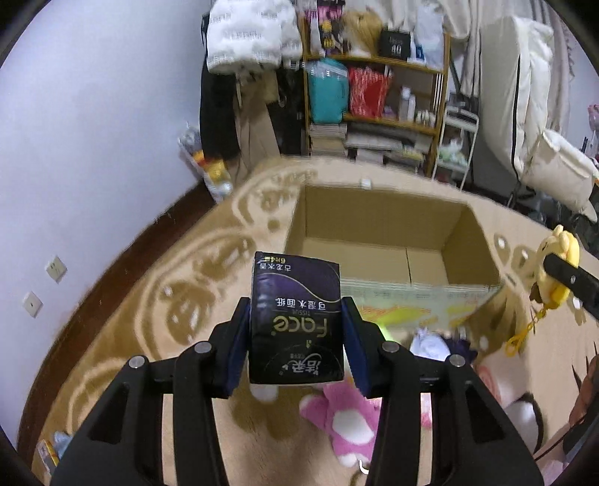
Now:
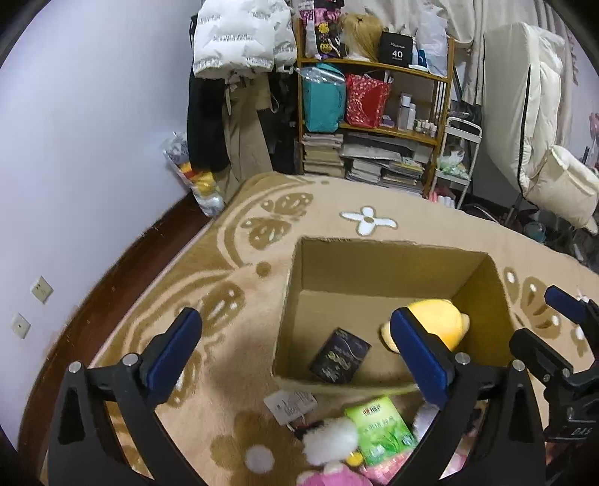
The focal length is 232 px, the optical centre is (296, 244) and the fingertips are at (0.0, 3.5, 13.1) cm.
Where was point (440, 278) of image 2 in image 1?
[427, 228]
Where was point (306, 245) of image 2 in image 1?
[308, 191]
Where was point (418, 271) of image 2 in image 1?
[407, 220]
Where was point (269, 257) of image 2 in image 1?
[278, 216]
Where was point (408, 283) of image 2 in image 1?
[400, 233]
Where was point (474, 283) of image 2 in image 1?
[459, 234]
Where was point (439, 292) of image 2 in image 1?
[429, 243]
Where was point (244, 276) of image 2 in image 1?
[256, 230]
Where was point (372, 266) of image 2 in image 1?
[366, 213]
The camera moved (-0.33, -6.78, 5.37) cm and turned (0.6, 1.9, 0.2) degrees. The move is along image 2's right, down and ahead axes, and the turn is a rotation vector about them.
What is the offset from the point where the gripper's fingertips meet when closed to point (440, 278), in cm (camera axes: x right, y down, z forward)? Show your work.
Same point in image 1: (427, 228)
Lens distortion: too large to triangulate
Depth by eye ≈ 26.0 cm
Right of the camera ≈ 18.9 cm
Down from the camera ≈ 4.5 cm
Offset = (right, down, depth) - fingertips = (18.9, 4.5, 26.0) - (0.0, 3.5, 13.1) = (18.9, 1.0, 12.9) cm
Would the fingertips close on that exact spot? no
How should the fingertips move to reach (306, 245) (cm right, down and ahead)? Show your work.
Same point in image 1: (308, 191)
Lens distortion: small
With the camera's turn undone = (308, 191) rotated by (-0.6, -1.9, -0.2) degrees = (300, 194)
Disparity in y = 194 - 245 = -51 px
Pixels from centre = 194 - 244 = -50 px
Depth = (focal length × move down - pixels from centre × move ahead) / disparity = (232 × (-6.78) - (-50) × 5.37) / (-51) = (-1572.96 - (-268.5)) / (-51) = -1304.46 / (-51) = 25.6 cm
Right of the camera = (x - centre x) × depth / focal length = (306 - 296) × 25.6 / 232 = 1.1 cm
Down from the camera = (y - centre y) × depth / focal length = (245 - 244) × 25.6 / 232 = 0.1 cm
Offset = (right, down, depth) - fingertips = (1.1, 0.1, 25.6) - (0.0, 3.5, 13.1) = (1.1, -3.4, 12.5) cm
Would the fingertips close on that exact spot? no
